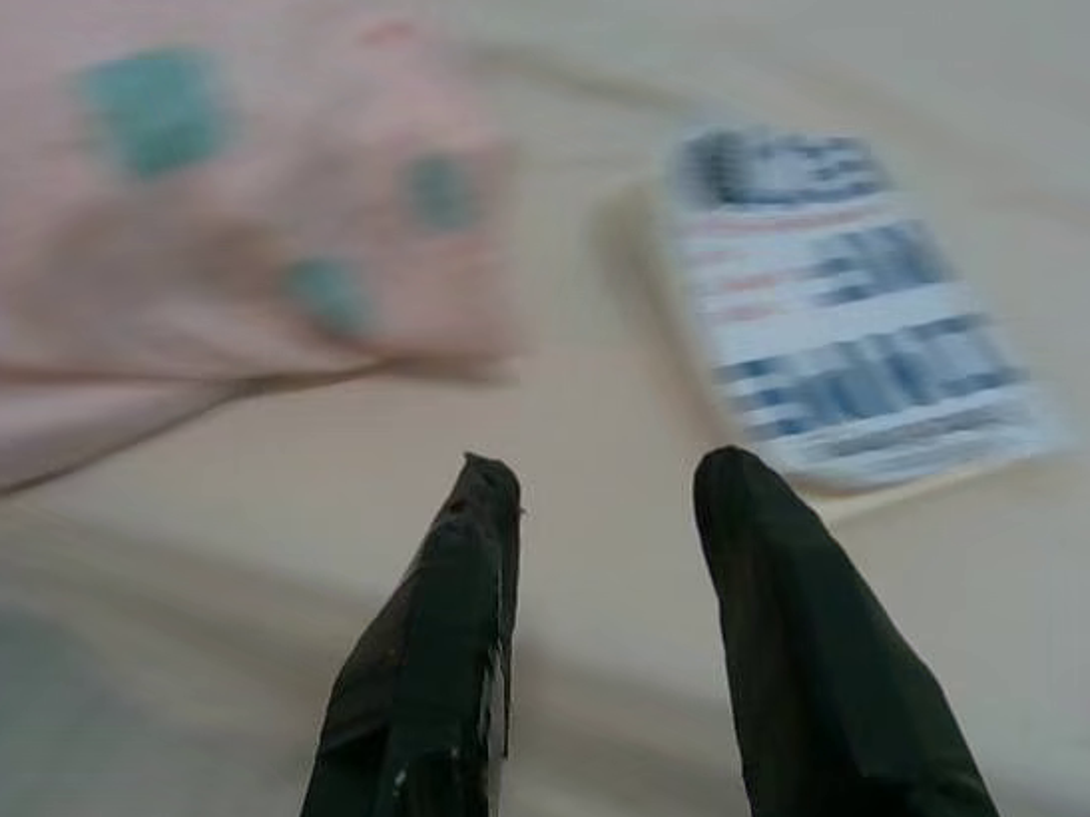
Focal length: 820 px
Determine whether the book at (839,321) is narrower than 100 millimeters. Reply YES or NO.
Answer: NO
